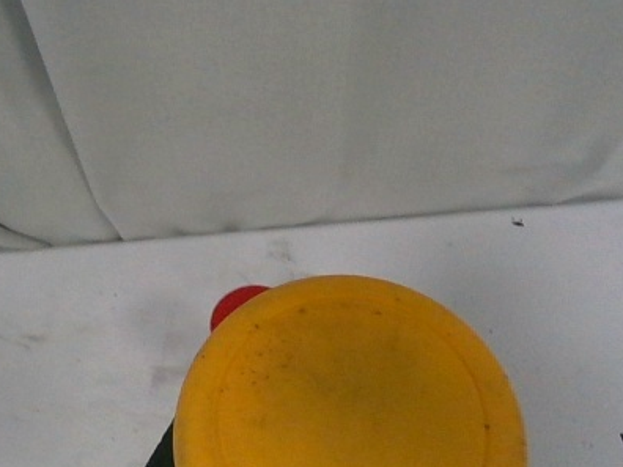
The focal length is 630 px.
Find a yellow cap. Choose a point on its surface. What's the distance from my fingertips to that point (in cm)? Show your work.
Where the fingertips would meet: at (281, 409), depth ≈ 10.0 cm
Yellow cap: at (351, 433), depth ≈ 6.6 cm
Ahead = object depth − fingertip depth = 6.6 − 10.0 = -3.4 cm
Right of the fingertips ≈ 0.5 cm
Down from the fingertips ≈ -0.5 cm
Straight-line distance = √(ahead² + right² + down²) = √((-3.4)² + 0.5² + (-0.5)²) = 3.5 cm
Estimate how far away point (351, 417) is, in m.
0.067
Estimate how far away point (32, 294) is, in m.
0.393
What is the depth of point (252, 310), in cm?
7.4
